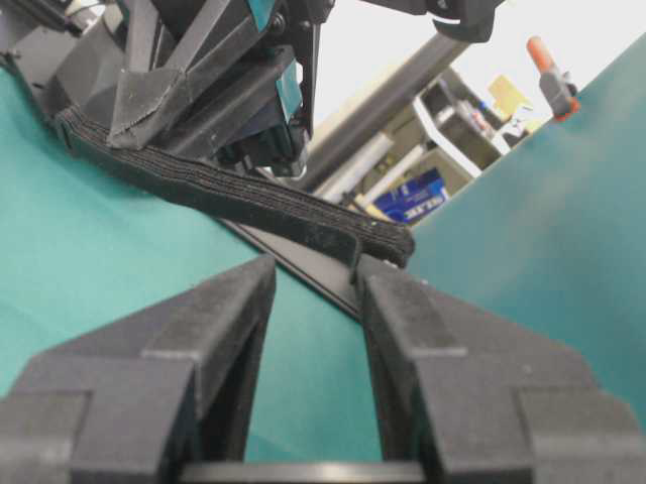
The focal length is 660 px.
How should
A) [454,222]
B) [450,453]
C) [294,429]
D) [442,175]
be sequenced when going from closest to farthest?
1. [450,453]
2. [294,429]
3. [454,222]
4. [442,175]

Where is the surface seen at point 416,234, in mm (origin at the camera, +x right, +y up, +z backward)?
(121, 22, -839)

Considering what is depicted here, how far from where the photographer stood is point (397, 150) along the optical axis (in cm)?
237.2

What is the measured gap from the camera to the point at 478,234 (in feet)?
2.405

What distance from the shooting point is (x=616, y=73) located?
729 millimetres

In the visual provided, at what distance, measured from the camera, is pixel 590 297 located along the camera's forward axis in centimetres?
55.2

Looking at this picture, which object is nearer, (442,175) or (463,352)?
(463,352)

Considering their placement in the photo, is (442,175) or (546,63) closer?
(546,63)

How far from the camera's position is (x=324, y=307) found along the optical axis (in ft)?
2.391

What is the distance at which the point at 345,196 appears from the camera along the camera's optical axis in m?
2.420

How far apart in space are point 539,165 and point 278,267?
31.1 centimetres

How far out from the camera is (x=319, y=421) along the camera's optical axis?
574mm

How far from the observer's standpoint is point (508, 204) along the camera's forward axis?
0.728 m

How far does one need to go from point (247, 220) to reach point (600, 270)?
438 millimetres

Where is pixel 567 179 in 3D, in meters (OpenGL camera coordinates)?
(0.253, 0.074, -0.676)

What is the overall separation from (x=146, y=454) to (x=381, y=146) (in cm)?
232.2

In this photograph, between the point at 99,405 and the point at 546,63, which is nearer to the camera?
the point at 99,405

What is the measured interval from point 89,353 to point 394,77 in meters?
2.159

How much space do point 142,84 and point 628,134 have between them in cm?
55.2

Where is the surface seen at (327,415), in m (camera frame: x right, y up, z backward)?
(0.005, -0.147, -0.589)

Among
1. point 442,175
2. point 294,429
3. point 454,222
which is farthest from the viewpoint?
point 442,175

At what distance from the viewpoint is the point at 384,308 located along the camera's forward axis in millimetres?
116

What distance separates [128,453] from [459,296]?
636 millimetres
